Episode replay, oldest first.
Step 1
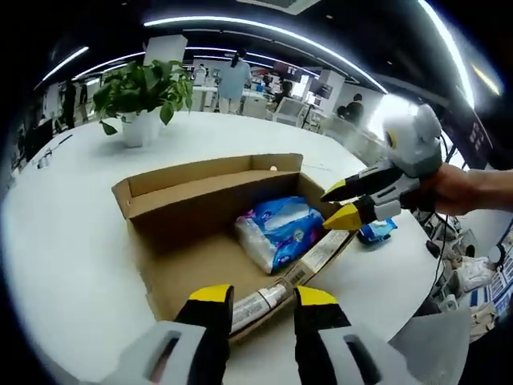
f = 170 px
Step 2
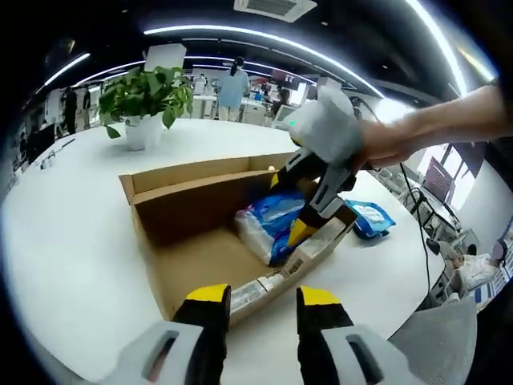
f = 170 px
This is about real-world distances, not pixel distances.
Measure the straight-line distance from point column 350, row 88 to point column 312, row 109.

Roughly 6.178 m.

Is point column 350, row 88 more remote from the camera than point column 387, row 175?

Yes.

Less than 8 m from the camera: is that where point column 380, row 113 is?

Yes.

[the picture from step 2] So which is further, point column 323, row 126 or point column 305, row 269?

Point column 305, row 269.

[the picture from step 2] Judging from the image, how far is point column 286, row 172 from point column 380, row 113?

It comes to 5.298 m.

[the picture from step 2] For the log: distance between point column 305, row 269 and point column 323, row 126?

Around 0.172 m, point to point.

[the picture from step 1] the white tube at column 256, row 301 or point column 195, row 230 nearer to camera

It's the white tube at column 256, row 301.

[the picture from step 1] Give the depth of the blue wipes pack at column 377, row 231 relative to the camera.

0.322 m, roughly.

